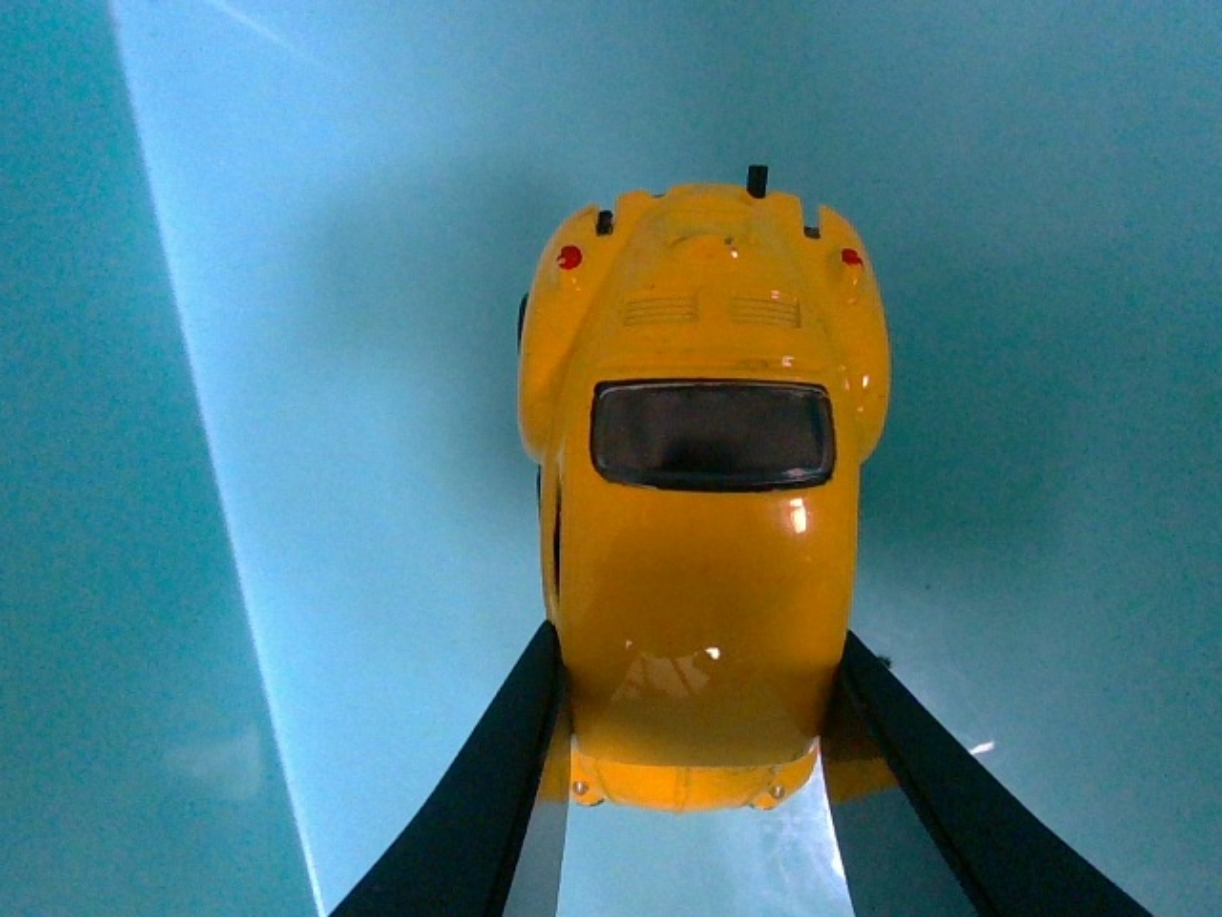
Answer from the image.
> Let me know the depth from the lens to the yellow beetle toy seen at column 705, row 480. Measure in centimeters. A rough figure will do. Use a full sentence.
Seen from the camera, the yellow beetle toy seen at column 705, row 480 lies at a depth of 8 centimeters.
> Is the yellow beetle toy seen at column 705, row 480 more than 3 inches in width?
No
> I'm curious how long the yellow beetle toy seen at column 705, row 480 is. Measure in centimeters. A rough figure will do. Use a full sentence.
The estimated length of the yellow beetle toy seen at column 705, row 480 is 8 centimeters.
